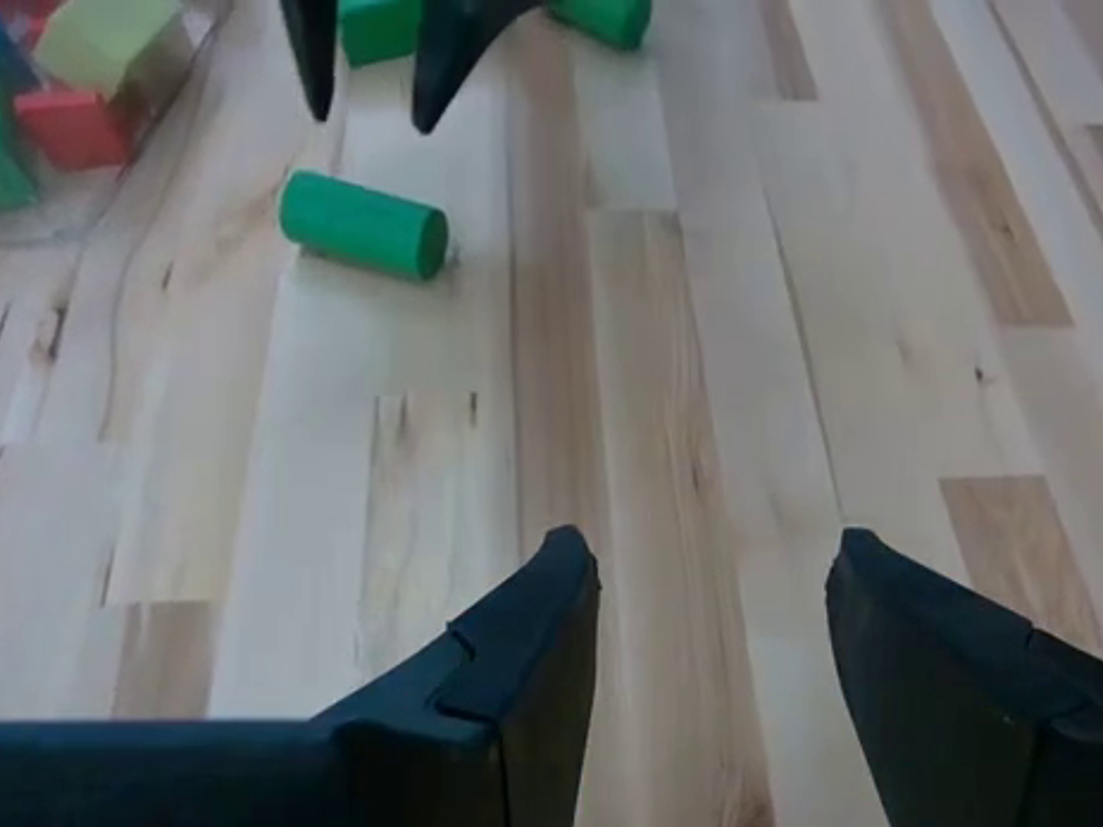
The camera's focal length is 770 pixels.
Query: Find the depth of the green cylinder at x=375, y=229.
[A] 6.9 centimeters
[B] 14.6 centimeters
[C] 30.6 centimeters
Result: [C] 30.6 centimeters
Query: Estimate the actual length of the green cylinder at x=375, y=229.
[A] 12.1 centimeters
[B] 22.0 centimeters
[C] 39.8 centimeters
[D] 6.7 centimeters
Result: [D] 6.7 centimeters
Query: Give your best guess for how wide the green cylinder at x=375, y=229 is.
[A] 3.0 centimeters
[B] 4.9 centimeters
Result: [A] 3.0 centimeters
